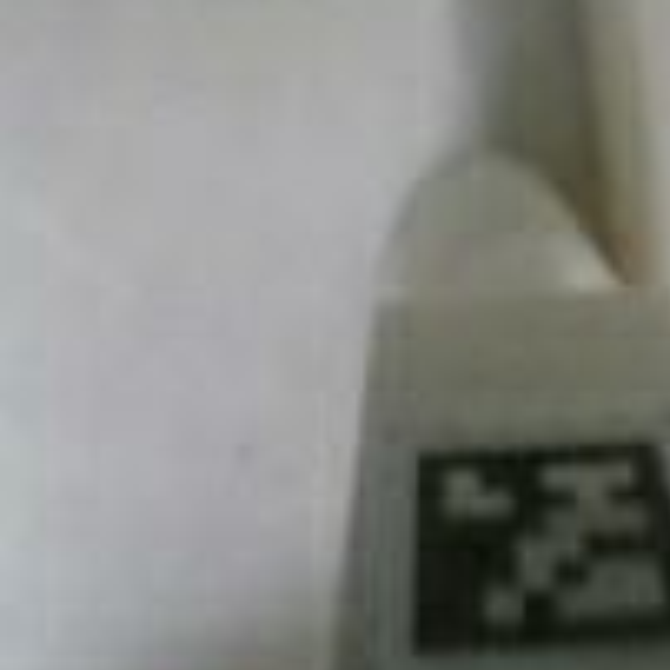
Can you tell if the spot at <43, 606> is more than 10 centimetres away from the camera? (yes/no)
yes

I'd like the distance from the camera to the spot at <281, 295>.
about 13.8 centimetres

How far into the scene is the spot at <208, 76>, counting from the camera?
about 13.3 centimetres

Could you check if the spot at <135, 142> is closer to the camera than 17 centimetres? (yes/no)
yes

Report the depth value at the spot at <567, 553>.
about 7.6 centimetres

